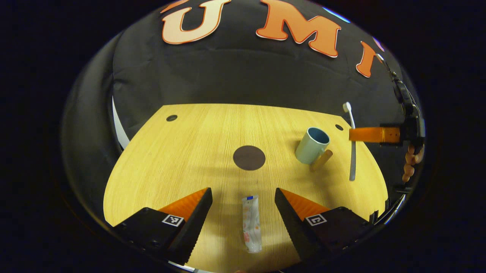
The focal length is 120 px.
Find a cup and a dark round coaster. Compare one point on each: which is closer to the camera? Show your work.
Cup: pixel (311, 145), depth ≈ 25.9 cm
Dark round coaster: pixel (249, 157), depth ≈ 30.4 cm
Depths: 25.9 < 30.4
Closer: cup
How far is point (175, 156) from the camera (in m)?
0.29
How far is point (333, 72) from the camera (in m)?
0.35
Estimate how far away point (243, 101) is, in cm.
49.9
